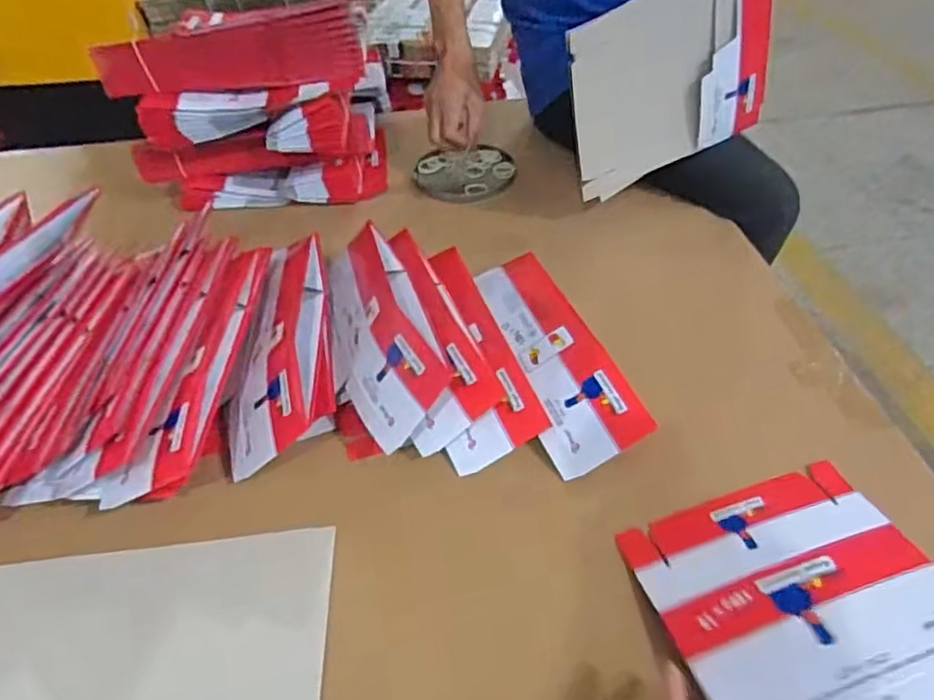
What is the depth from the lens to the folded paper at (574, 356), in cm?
71.1
